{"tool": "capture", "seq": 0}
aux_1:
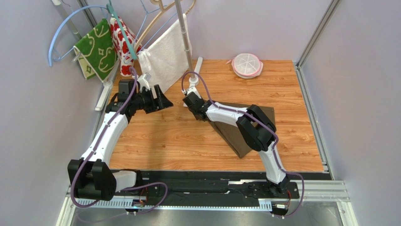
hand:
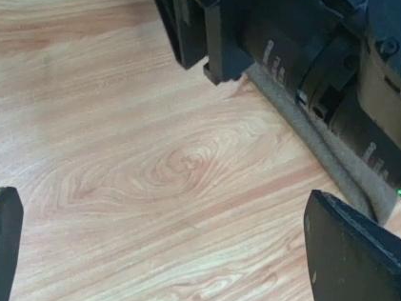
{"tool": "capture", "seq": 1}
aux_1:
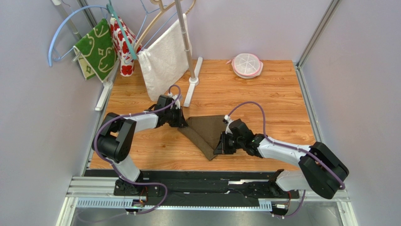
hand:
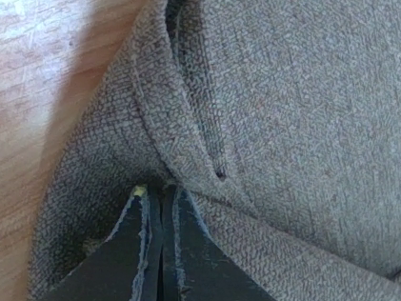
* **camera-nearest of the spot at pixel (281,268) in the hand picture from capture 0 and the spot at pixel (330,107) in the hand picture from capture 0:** the spot at pixel (330,107) in the hand picture from capture 0
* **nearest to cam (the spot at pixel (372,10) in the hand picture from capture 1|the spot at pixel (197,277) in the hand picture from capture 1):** the spot at pixel (197,277) in the hand picture from capture 1
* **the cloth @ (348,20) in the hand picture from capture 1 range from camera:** 179 millimeters
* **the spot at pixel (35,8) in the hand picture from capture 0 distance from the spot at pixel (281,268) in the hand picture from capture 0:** 269 millimeters
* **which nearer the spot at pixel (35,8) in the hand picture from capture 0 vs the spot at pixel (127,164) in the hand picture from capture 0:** the spot at pixel (35,8) in the hand picture from capture 0
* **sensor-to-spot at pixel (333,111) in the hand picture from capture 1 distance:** 187 millimeters
